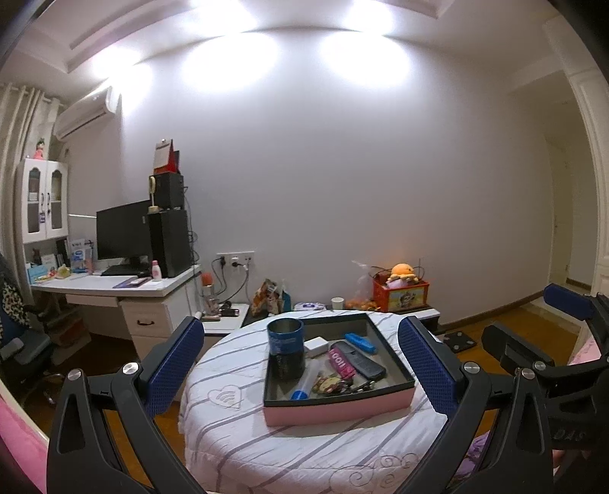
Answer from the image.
the blue cup at pixel (286,351) vs the white charger at pixel (316,346) nearer = The blue cup.
d(the blue bar at pixel (361,342), the white desk at pixel (112,282)) = 135.8 cm.
lens-to-round table at pixel (243,429) distance = 27.3 cm.
